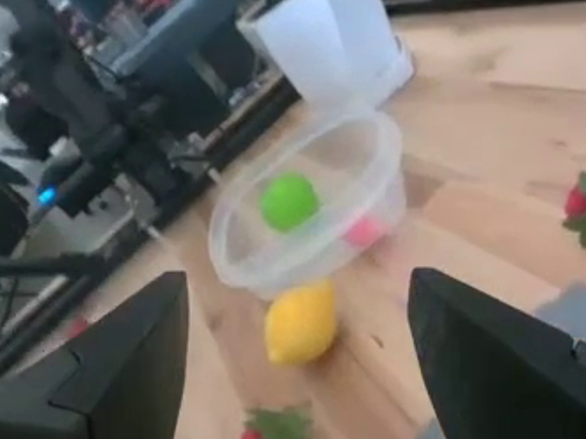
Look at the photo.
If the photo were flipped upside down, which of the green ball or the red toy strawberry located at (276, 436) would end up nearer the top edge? the red toy strawberry
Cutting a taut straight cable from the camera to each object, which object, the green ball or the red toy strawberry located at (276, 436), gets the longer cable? the green ball
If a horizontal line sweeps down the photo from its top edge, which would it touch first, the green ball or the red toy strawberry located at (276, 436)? the green ball
